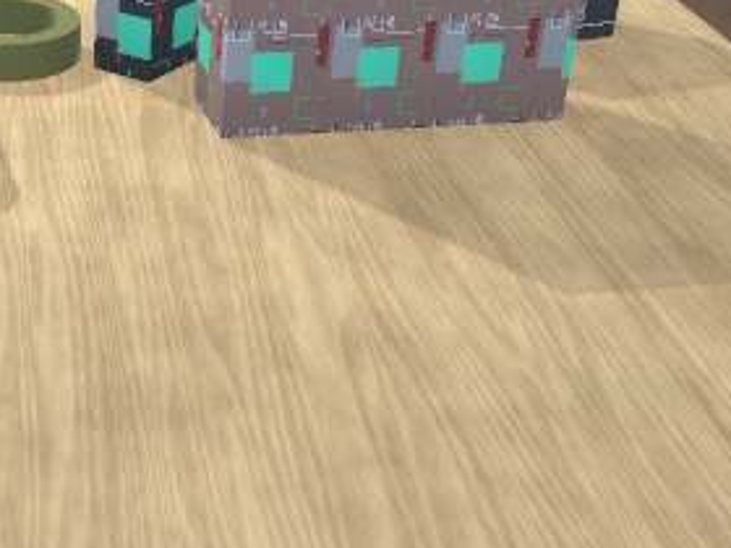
1. How far back from the lens is the spot at pixel x=246, y=61?
1: 0.856 m
2: 2.988 m
3: 5.580 m
4: 1.600 m
1
2. How far back from the lens is the spot at pixel x=437, y=486?
1: 0.595 m
2: 0.916 m
1
3. How far back from the lens is the spot at pixel x=233, y=105?
1: 1.785 m
2: 7.576 m
3: 0.866 m
4: 3.677 m
3
4. How far back from the lens is the spot at pixel x=231, y=137?
1: 1.606 m
2: 0.259 m
3: 0.476 m
4: 0.875 m
4
5. How far back from the lens is the spot at pixel x=659, y=390?
1: 0.233 m
2: 0.398 m
3: 0.679 m
3
6. How far back from the lens is the spot at pixel x=309, y=118?
1: 0.363 m
2: 0.887 m
3: 1.386 m
4: 0.568 m
2
7. How far off is the spot at pixel x=335, y=116 from whoever took this picture?
1: 0.892 m
2: 1.449 m
1
8. What distance is there between the spot at pixel x=659, y=390 and the spot at pixel x=335, y=116?
1: 0.773 m
2: 0.473 m
3: 0.289 m
4: 1.263 m
3
